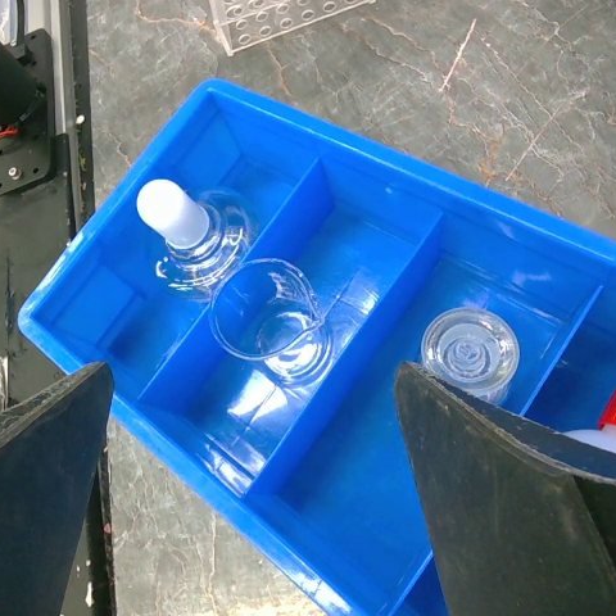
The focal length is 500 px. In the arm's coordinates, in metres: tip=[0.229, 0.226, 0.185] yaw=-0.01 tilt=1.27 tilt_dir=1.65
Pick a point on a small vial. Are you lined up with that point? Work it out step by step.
Small vial: at (470, 347)
Going straight down, the gripper lands at: (330, 447)
Error right in the picture: about 0.073 m
Error up in the picture: about 0.027 m
Picture right, in the arm's axes = (cos(yaw), sin(yaw)) = (cos(-0.01), sin(-0.01)) = (1.000, -0.010)
Picture up, in the arm's axes = (-sin(yaw), cos(yaw)) = (0.010, 1.000)
Move = error right * picture right + error up * picture up = 0.073 * (1.000, -0.010) + 0.027 * (0.010, 1.000) = (0.073, 0.026) m
Target = tip + move = (0.229, 0.226) + (0.073, 0.026) = (0.302, 0.252) m
Distance to move = sqrt(0.073^2 + 0.026^2) = 0.077 m
Lined up (within 0.02 m)? 0.077 >= 0.02, so no
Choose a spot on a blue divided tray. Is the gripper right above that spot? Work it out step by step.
Blue divided tray: at (398, 243)
Going straight down, the gripper lands at: (330, 447)
Error right in the picture: about 0.052 m
Error up in the picture: about 0.126 m
Picture right, in the arm's axes = (cos(yaw), sin(yaw)) = (cos(-0.01), sin(-0.01)) = (1.000, -0.010)
Picture up, in the arm's axes = (-sin(yaw), cos(yaw)) = (0.010, 1.000)
Move = error right * picture right + error up * picture up = 0.052 * (1.000, -0.010) + 0.126 * (0.010, 1.000) = (0.053, 0.125) m
Target = tip + move = (0.229, 0.226) + (0.053, 0.125) = (0.282, 0.351) m
Distance to move = sqrt(0.053^2 + 0.125^2) = 0.136 m
Lined up (within 0.02 m)? 0.136 >= 0.02, so no
